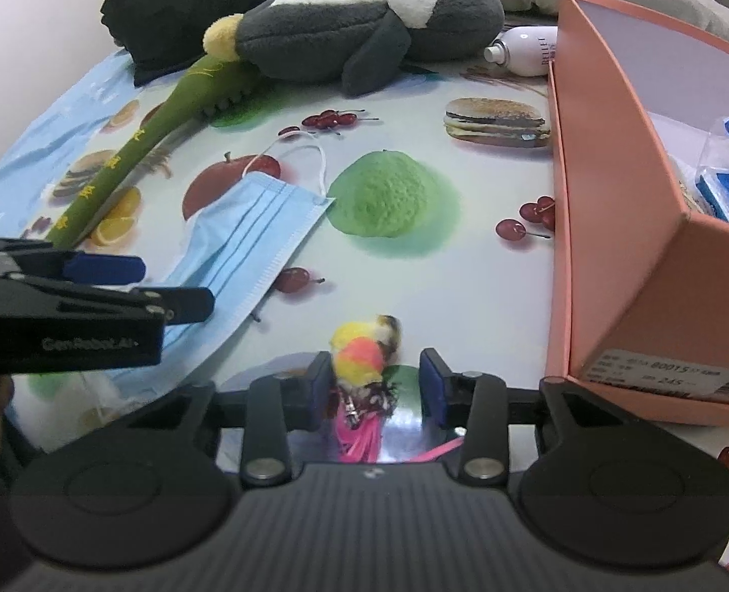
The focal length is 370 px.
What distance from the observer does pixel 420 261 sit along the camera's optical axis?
0.695ft

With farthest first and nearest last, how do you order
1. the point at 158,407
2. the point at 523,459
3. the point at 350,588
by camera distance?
the point at 523,459
the point at 158,407
the point at 350,588

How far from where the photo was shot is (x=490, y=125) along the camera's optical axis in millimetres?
284

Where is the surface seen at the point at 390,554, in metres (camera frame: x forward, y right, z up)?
(0.040, 0.003, -0.034)

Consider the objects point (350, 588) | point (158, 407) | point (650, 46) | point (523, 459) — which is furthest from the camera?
point (650, 46)

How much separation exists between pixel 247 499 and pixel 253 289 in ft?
0.559

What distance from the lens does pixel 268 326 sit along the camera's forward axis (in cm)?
19.8

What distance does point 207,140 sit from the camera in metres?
0.322

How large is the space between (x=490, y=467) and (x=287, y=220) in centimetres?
21.4

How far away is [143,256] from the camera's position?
0.243 m

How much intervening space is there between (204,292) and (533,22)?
2.011 feet

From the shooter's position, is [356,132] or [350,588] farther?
[356,132]

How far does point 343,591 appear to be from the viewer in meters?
0.035

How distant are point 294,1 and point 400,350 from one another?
330 mm

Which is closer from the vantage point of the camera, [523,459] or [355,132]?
[523,459]

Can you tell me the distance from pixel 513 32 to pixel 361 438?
40.8cm

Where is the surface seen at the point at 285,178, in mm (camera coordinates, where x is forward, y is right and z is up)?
(271, -61, 89)

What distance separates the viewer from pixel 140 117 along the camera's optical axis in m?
0.391

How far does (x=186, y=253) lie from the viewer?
0.235 meters

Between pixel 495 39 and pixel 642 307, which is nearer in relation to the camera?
pixel 642 307

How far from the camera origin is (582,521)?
4.1cm

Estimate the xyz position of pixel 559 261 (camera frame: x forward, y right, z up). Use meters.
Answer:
(0.182, 0.105, 0.017)

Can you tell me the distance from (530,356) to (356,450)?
0.099 meters
